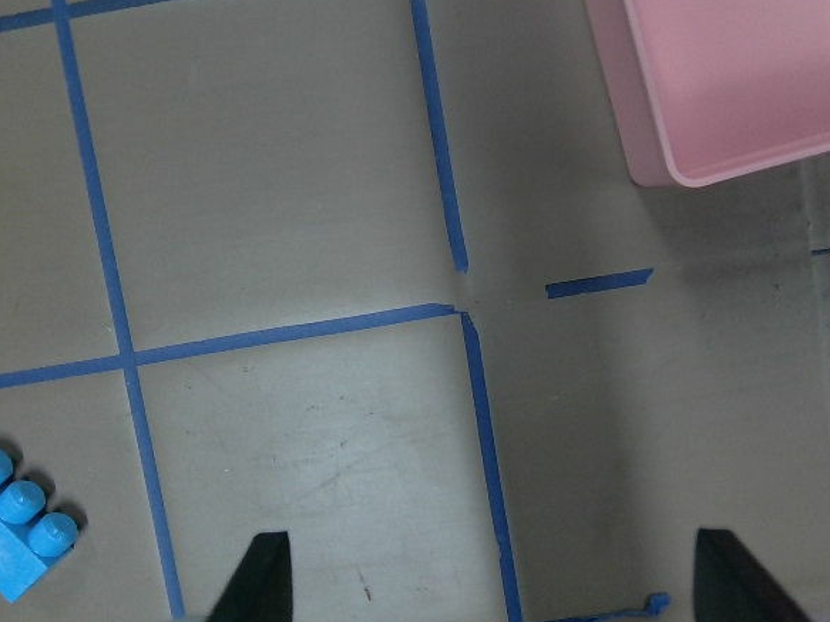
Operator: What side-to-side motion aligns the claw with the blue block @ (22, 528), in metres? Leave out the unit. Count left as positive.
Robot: +0.308
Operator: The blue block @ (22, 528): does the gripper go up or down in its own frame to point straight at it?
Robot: down
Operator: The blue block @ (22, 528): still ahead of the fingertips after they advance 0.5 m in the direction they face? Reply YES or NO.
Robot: NO
